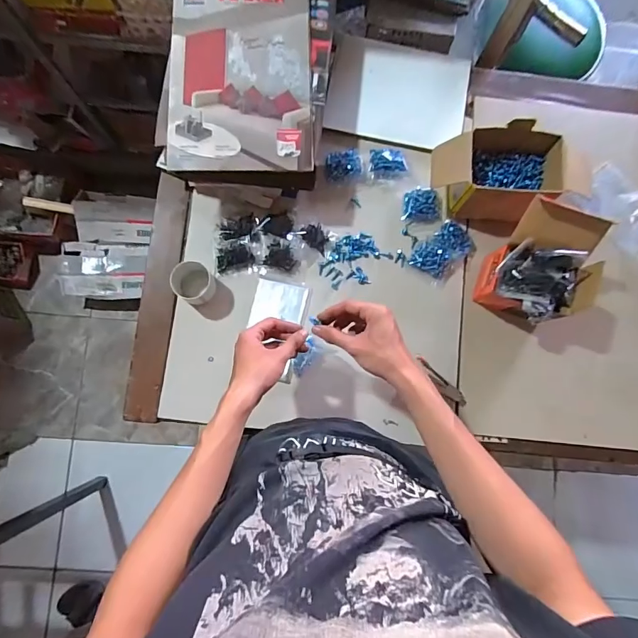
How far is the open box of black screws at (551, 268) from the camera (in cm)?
63.9
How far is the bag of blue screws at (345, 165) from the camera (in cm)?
70.0
